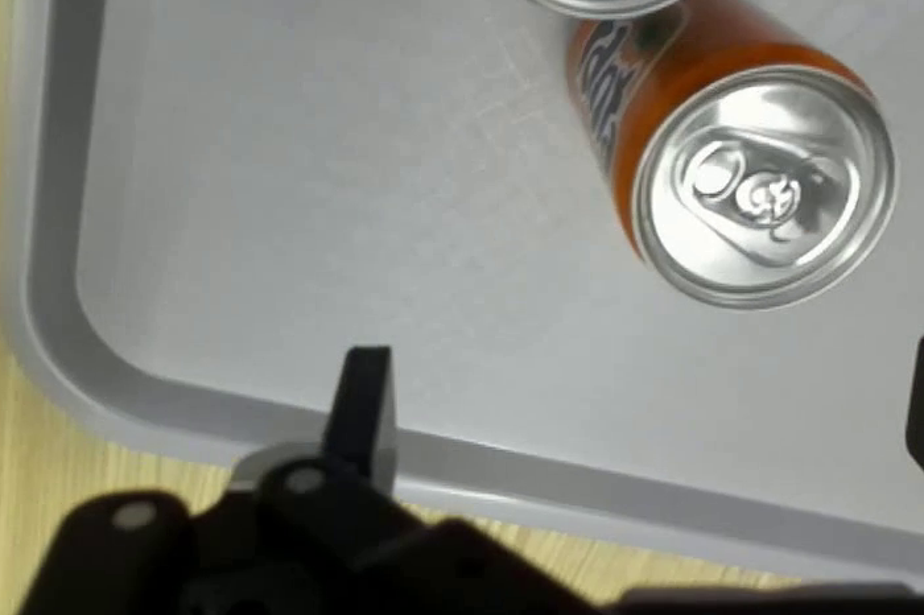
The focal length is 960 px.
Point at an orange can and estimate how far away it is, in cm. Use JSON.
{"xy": [735, 126], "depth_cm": 18.9}
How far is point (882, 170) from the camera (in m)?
0.19
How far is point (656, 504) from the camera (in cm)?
35.7
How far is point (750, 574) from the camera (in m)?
0.39
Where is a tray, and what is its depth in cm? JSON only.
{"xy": [308, 188], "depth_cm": 30.1}
